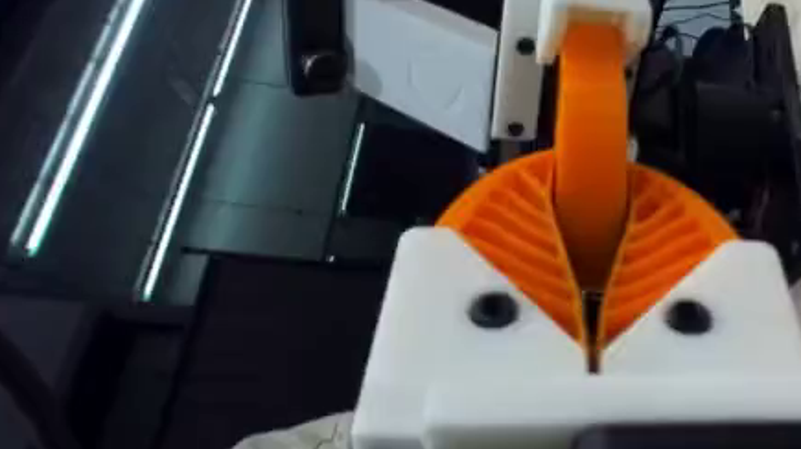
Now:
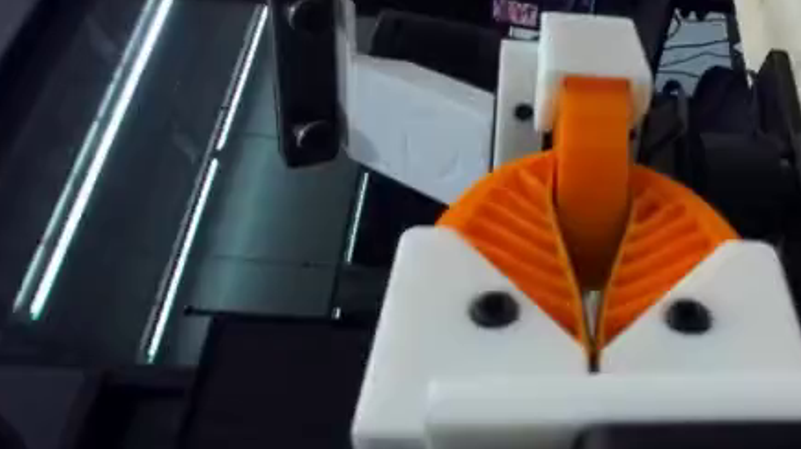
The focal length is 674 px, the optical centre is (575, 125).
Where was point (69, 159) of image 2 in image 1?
[65, 98]
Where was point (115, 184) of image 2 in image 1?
[112, 125]
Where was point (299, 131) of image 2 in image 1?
[306, 61]
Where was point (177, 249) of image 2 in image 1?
[174, 190]
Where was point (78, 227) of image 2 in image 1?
[74, 166]
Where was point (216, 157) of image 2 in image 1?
[212, 102]
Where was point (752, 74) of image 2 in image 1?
[749, 27]
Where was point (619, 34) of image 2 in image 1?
out of view
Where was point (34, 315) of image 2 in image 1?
[31, 251]
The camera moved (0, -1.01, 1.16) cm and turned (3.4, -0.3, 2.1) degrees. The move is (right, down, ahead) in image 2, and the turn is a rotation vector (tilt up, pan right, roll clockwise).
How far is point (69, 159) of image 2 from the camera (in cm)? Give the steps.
In image 1: (65, 98)
Lens distortion: small
Without the rotation = (65, 98) rotated by (-3.4, 0.3, -2.1) degrees = (71, 157)
Parallax in x = 71 - 69 = 2 px, too small to triangulate
Depth by eye ≈ 264.5 cm
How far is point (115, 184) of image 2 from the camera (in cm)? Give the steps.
In image 1: (112, 125)
Lens distortion: small
Without the rotation = (112, 125) rotated by (-3.4, 0.3, -2.1) degrees = (117, 182)
Parallax in x = 117 - 115 = 2 px, too small to triangulate
Depth by eye ≈ 270.6 cm
